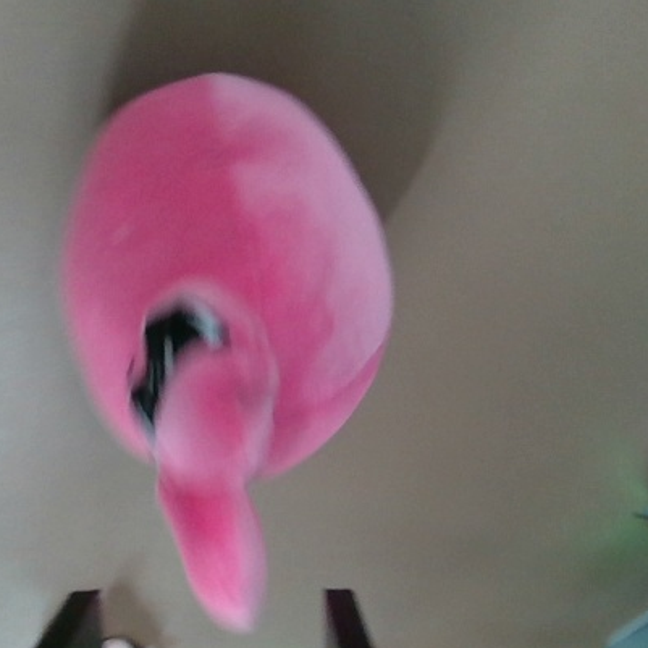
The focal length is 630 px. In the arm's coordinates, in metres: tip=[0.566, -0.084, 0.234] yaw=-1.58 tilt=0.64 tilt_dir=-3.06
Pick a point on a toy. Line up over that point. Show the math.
Toy: at (231, 273)
Going straight down, the gripper lands at: (204, 465)
Gap right in the image ≈ 0.013 m
Gap up in the image ≈ 0.038 m
Image right, in the arm's axes = (cos(yaw), sin(yaw)) = (cos(-1.58), sin(-1.58)) = (-0.009, -1.000)
Image up, in the arm's axes = (-sin(yaw), cos(yaw)) = (1.000, -0.009)
Move = gap right * image right + gap up * image up = 0.013 * (-0.009, -1.000) + 0.038 * (1.000, -0.009) = (0.038, -0.013) m
New position = tip + move = (0.566, -0.084) + (0.038, -0.013) = (0.604, -0.097) m
Distance to move = sqrt(0.038^2 + (-0.013)^2) = 0.040 m
Lined up before moving (within 0.02 m)? 0.040 >= 0.02, so no
